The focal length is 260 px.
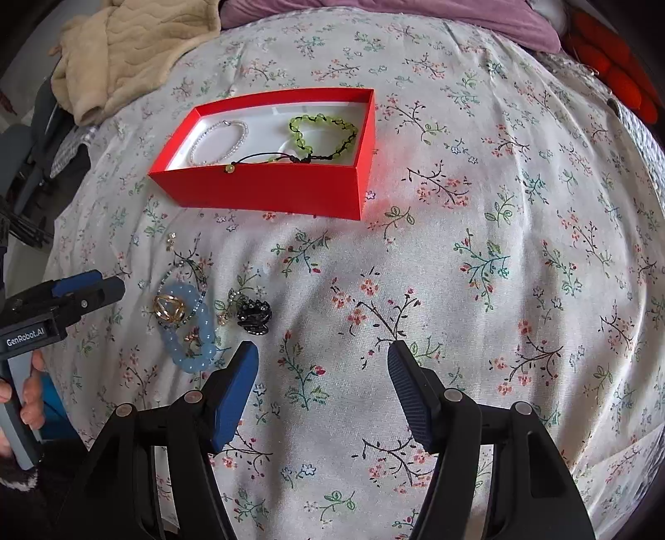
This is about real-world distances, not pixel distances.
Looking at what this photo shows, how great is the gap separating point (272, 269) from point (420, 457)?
6.44 inches

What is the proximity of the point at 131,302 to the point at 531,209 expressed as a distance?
14.71 inches

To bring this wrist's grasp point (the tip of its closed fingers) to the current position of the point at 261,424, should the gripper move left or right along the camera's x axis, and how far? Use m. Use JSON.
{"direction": "left", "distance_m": 0.044}

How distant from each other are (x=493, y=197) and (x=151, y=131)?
1.496 ft

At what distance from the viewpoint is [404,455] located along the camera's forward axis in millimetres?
124

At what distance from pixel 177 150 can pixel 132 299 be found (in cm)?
15.0

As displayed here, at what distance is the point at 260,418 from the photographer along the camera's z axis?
0.152 m

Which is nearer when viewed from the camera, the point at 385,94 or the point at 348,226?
the point at 348,226

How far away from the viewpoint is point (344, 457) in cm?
13.0

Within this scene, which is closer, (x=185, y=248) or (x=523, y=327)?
(x=523, y=327)

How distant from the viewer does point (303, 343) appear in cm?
16.2

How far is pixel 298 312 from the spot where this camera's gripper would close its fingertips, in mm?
46

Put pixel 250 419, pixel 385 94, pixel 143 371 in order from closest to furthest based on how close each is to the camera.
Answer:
pixel 250 419
pixel 143 371
pixel 385 94

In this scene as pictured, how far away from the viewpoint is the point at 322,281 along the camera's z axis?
0.561ft

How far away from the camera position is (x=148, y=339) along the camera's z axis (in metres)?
0.183

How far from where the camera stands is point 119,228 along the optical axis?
0.751 ft

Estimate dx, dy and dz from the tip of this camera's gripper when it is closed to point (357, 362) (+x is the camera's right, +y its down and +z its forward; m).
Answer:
(0.019, 0.013, 0.021)

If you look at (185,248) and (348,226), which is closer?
(348,226)

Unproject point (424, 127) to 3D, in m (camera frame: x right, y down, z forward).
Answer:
(0.094, -0.146, 0.199)

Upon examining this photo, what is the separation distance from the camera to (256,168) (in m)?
0.148

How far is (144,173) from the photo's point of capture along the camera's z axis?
0.249 metres

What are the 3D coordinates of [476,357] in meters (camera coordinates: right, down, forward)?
(0.097, 0.049, 0.138)

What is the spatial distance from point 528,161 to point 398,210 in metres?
0.156

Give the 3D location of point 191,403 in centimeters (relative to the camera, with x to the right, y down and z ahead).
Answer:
(-4.3, 4.0, 6.8)

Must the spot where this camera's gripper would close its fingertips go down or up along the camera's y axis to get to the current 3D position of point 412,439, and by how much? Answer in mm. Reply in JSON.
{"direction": "down", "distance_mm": 60}

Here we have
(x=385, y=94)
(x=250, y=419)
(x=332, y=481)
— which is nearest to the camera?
(x=332, y=481)

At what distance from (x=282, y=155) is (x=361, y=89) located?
0.083m
